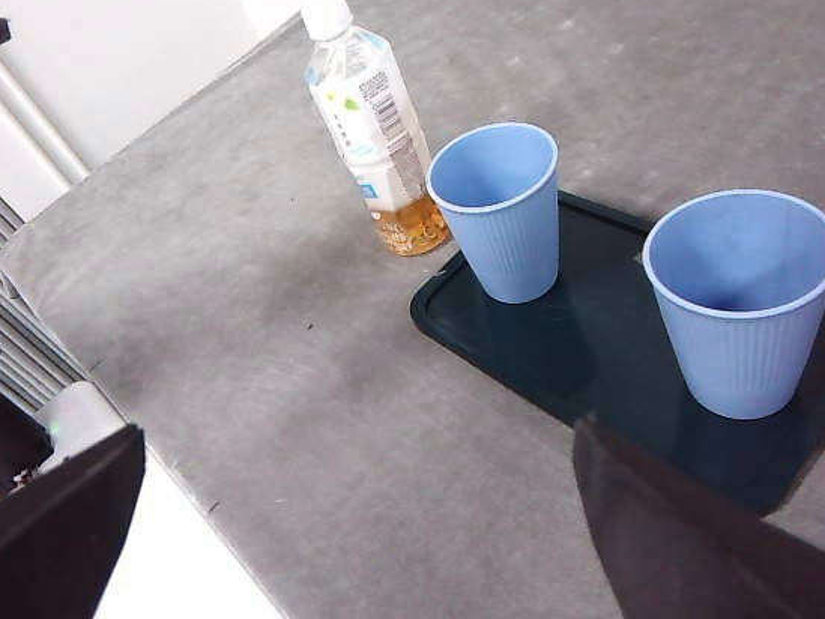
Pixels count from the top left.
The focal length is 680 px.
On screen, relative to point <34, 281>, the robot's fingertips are lower.
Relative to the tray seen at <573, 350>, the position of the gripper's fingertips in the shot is lower.
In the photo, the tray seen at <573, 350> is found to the right of the gripper.
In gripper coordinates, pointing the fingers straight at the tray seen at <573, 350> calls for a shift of 13.9cm to the right and 13.0cm down.
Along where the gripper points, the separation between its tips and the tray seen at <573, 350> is 28.9cm.
